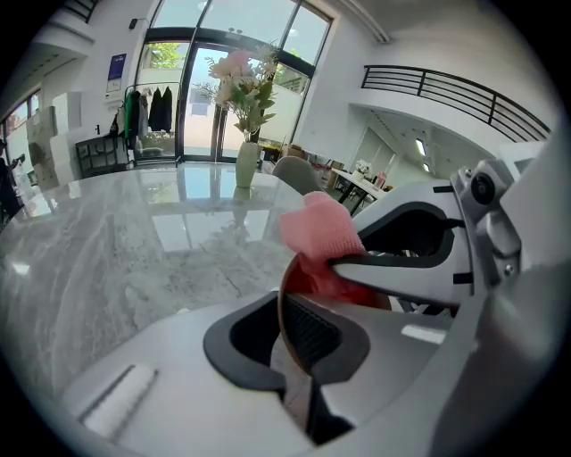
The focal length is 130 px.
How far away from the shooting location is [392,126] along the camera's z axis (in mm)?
3116

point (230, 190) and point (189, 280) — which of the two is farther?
point (230, 190)

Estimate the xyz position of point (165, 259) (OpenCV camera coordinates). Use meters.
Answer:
(-0.160, 0.047, 0.151)

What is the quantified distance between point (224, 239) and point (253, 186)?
249 millimetres

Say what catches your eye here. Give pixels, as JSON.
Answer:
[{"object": "cloth", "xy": [321, 230]}, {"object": "brown bowl", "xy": [297, 282]}]

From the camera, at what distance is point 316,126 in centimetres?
286.1

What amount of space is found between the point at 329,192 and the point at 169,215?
11.954 ft

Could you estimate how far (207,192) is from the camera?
12.29 inches

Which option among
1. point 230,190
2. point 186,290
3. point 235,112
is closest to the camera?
point 186,290

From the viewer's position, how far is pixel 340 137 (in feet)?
10.88

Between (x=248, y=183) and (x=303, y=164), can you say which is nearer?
(x=248, y=183)

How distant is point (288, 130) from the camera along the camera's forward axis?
2917mm

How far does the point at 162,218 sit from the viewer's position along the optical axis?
8.05 inches

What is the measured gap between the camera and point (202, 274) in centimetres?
15.4

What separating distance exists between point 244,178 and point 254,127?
133mm

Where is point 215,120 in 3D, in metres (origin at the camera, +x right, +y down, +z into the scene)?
(-1.312, -2.108, 2.138)

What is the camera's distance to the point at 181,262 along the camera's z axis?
15.6cm

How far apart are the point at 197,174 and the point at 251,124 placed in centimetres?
24.2
